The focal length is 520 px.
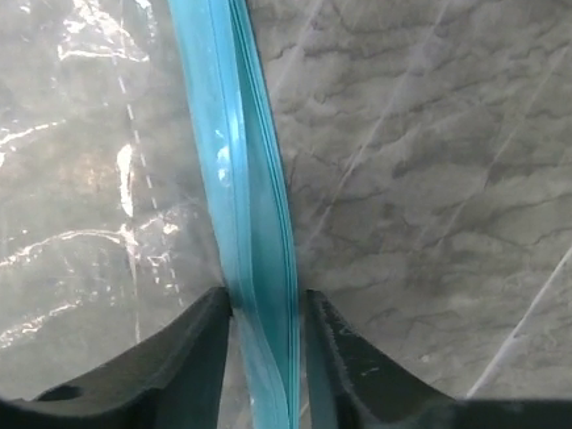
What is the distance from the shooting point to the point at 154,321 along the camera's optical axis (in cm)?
15.3

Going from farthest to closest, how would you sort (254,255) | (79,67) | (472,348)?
(472,348)
(254,255)
(79,67)

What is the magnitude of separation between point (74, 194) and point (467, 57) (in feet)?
0.355

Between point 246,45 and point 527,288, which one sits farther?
point 527,288

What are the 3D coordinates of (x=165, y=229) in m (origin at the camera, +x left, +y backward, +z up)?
(0.033, -0.142, -0.004)

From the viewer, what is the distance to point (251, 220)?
0.463 ft

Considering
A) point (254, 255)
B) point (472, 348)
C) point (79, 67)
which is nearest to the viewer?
point (79, 67)

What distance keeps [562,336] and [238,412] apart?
11.2cm

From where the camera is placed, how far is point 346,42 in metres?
0.129

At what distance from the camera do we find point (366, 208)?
5.75 inches

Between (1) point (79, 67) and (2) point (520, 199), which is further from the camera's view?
(2) point (520, 199)

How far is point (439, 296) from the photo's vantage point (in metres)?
0.159

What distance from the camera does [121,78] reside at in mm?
127

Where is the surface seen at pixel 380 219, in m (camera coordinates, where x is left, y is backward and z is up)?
(-0.027, -0.147, -0.001)

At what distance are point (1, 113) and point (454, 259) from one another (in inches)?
5.11

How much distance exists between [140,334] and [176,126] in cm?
6.5

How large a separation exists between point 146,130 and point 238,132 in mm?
23

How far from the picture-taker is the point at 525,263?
158 mm

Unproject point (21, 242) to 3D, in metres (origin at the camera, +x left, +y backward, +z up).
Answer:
(0.072, -0.140, -0.008)

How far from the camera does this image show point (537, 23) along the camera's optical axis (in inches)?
5.18

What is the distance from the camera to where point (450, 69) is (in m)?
0.134

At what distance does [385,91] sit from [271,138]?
0.032 meters
